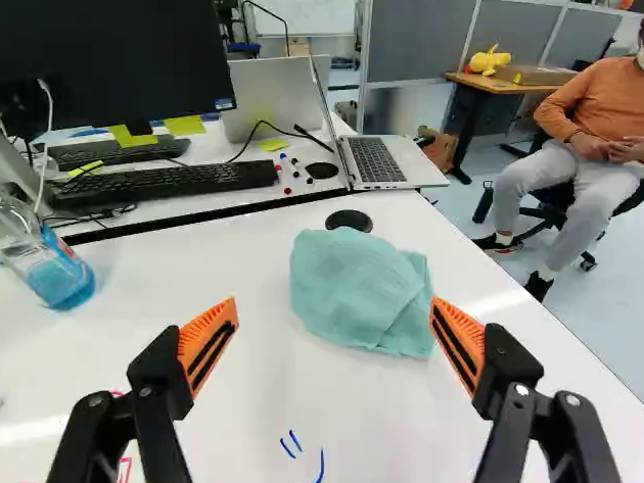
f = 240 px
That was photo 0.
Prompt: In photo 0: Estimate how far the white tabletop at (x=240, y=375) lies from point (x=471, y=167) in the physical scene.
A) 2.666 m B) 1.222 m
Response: A)

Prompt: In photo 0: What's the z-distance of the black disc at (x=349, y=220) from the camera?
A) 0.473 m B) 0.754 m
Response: A)

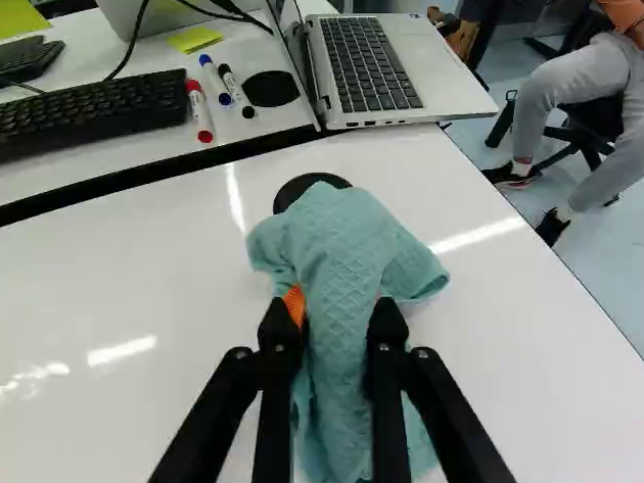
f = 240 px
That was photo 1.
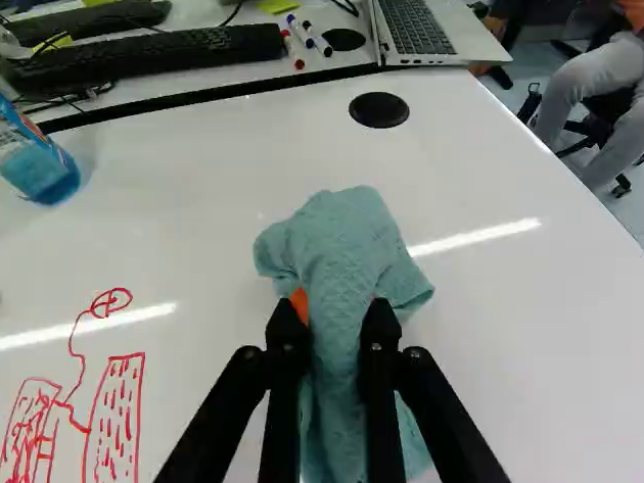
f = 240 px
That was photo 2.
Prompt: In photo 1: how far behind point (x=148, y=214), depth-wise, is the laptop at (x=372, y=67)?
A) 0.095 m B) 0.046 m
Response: A)

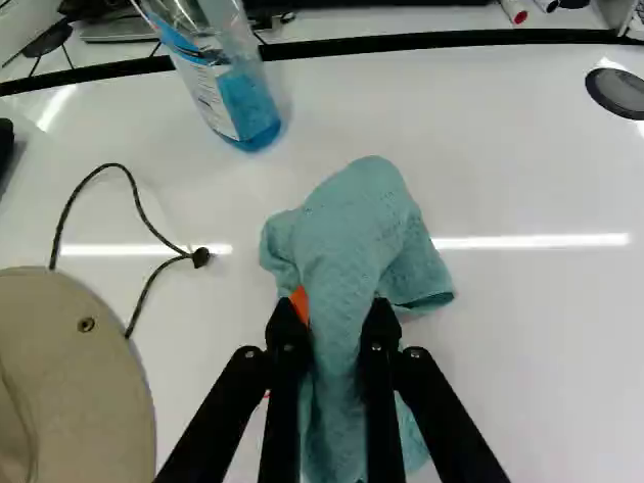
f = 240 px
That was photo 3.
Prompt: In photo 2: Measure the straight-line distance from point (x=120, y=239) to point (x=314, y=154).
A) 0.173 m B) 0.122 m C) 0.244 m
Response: C)

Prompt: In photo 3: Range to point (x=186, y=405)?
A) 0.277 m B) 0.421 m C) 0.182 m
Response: C)

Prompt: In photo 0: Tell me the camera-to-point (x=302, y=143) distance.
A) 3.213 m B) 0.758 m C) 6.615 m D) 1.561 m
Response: B)

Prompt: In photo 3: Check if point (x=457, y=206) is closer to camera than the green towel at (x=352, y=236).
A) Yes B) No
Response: B)

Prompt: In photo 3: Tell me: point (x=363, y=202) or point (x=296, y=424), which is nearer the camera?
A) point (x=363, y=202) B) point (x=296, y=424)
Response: B)

